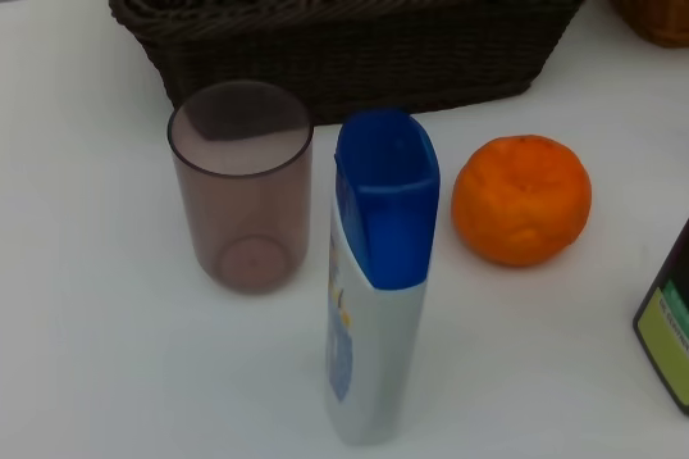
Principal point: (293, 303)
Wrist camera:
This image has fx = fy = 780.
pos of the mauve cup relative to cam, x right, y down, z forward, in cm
(-2.7, -8.9, 40.7)
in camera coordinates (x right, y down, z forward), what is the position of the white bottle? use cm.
(3.0, -3.6, 25.2)
